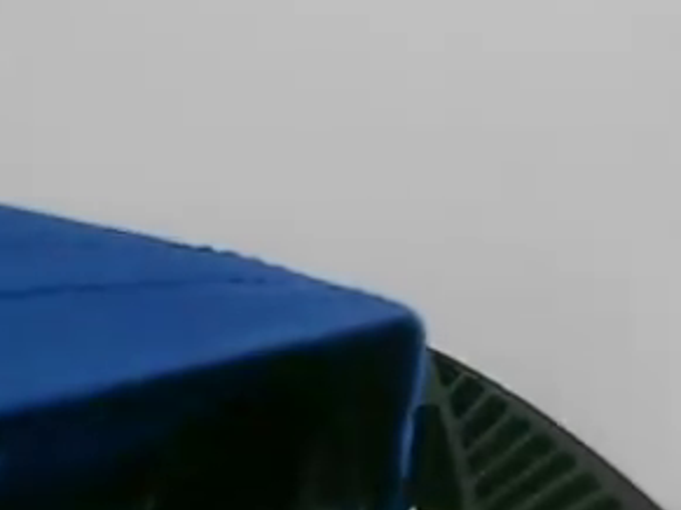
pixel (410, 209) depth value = 0.285 m
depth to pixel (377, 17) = 0.277 m
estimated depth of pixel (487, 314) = 0.292 m
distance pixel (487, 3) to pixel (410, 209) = 0.060 m
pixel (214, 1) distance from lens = 0.272 m
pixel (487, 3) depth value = 0.279 m
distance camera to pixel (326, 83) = 0.278 m
